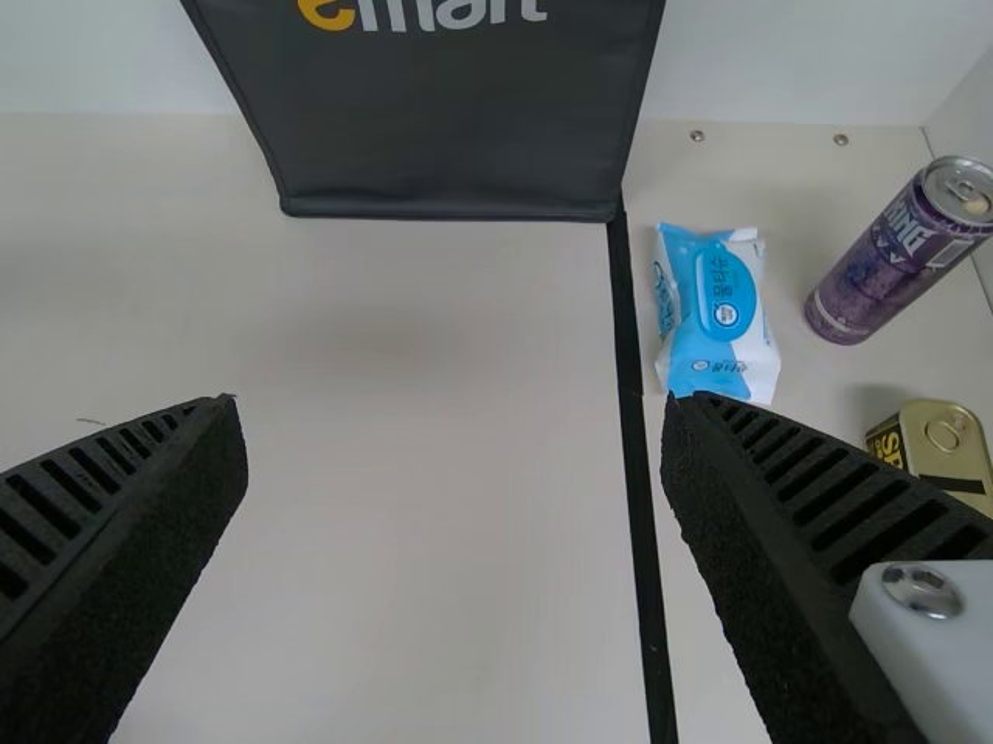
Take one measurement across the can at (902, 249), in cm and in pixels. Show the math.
True size ≈ 5.8 cm
Endpoints: (877, 218), (932, 285)
Size in the image = sqrt((932 - 877)^2 + (285 - 218)^2) = 87 px
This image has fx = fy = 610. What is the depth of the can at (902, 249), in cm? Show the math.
Distance = focal length * true size / size in the image = 610 * 5.8 / 87 = 40.7 cm
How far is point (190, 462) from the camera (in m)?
0.092
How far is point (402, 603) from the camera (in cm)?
40.5
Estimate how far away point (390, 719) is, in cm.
37.6
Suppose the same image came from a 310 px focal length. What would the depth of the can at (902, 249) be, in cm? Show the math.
Distance = focal length * true size / size in the image = 310 * 5.8 / 87 = 20.7 cm
